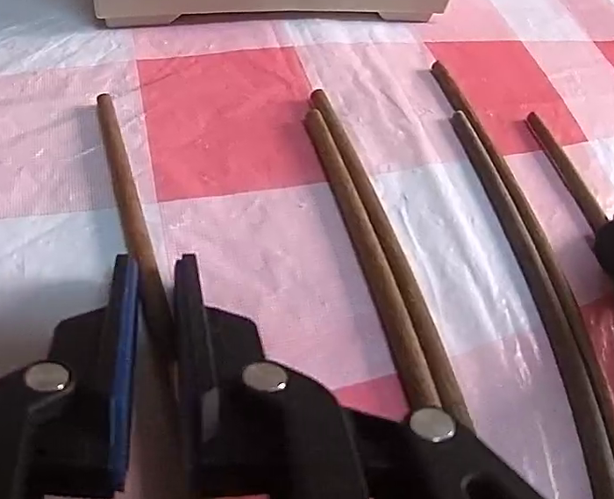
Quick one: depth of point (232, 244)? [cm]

It's roughly 14.2 cm from the lens.

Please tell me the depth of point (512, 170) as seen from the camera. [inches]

It's about 7.0 in away.

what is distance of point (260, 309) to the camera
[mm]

135 mm from the camera.

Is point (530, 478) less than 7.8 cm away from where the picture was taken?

no

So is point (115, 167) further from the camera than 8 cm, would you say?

yes

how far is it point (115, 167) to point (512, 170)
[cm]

They're about 13.1 cm apart.

